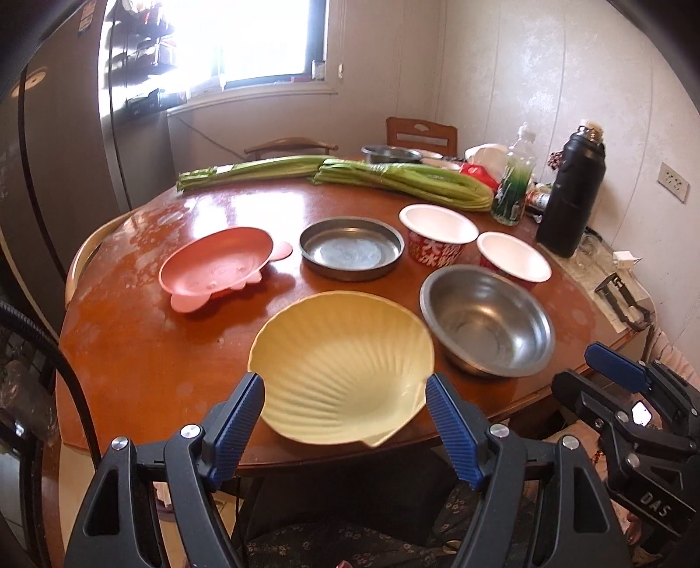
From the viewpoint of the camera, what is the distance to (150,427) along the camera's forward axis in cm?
16.4

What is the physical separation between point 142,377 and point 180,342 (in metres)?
0.06

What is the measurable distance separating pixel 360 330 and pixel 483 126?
132.3cm

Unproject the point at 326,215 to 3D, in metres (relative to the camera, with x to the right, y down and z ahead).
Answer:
(-0.037, -0.154, 0.444)

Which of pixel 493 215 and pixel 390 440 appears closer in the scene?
pixel 390 440

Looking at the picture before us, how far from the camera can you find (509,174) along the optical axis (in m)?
0.43

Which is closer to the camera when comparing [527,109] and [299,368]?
[299,368]

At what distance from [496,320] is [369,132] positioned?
1448 millimetres

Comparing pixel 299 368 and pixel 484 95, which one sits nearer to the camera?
pixel 299 368

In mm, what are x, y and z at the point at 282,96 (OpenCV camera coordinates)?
(-338, -1085, 1055)

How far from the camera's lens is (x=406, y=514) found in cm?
27.4

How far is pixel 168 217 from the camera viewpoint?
443mm

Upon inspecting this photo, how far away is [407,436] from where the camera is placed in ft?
0.61

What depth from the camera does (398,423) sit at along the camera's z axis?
0.17 m

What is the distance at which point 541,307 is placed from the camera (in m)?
0.24

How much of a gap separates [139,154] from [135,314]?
3.193ft

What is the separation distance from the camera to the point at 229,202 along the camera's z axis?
488 mm

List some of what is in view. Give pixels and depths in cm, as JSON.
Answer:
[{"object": "pink animal-shaped plastic dish", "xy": [216, 267], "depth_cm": 31.5}, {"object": "flat round steel pan", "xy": [351, 254], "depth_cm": 35.5}, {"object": "round wooden bench", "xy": [184, 359], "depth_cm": 21.8}, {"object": "pale yellow shell-shaped plastic plate", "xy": [346, 362], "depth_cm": 22.6}]
